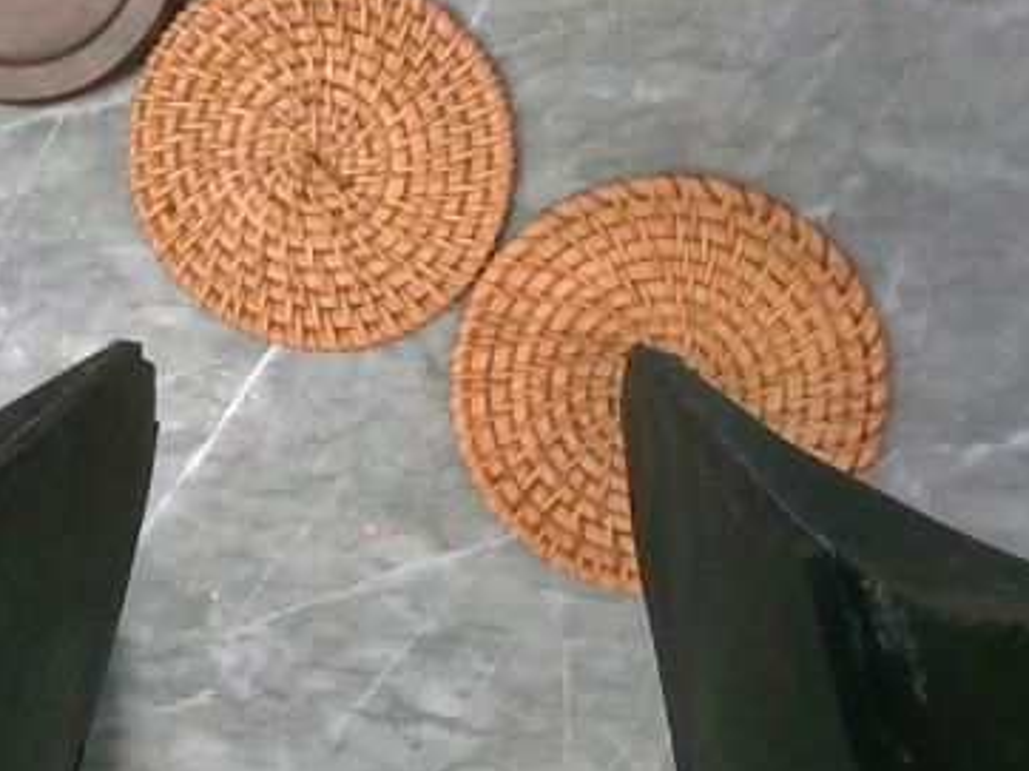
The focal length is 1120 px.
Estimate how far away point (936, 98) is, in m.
0.266
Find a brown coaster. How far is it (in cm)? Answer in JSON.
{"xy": [703, 268], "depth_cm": 27.2}
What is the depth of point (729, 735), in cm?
9.5
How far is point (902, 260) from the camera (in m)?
0.272
